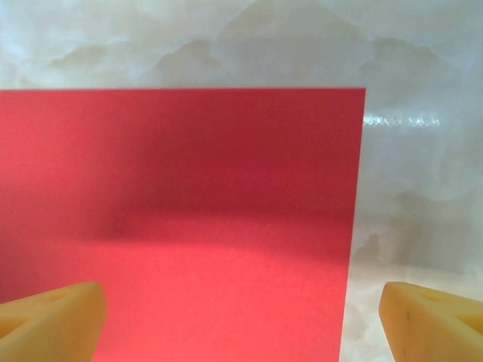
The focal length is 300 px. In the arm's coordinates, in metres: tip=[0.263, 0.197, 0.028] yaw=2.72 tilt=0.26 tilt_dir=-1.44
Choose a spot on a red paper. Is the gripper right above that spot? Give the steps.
Red paper: pixel (201, 201)
Spot straight below the gripper: (251, 261)
Error right in the image ~ -0.019 m
Error up in the image ~ 0.025 m
Image right, in the arm's axes = (cos(yaw), sin(yaw)) = (cos(2.72), sin(2.72)) = (-0.912, 0.409)
Image up, in the arm's axes = (-sin(yaw), cos(yaw)) = (-0.409, -0.912)
Move = error right * image right + error up * image up = -0.019 * (-0.912, 0.409) + 0.025 * (-0.409, -0.912) = (0.007, -0.031) m
Target = tip + move = (0.263, 0.197) + (0.007, -0.031) = (0.270, 0.166) m
Distance to move = sqrt(0.007**2 + (-0.031)**2) = 0.032 m
Lined up (within 0.02 m)? 0.032 >= 0.02, so no
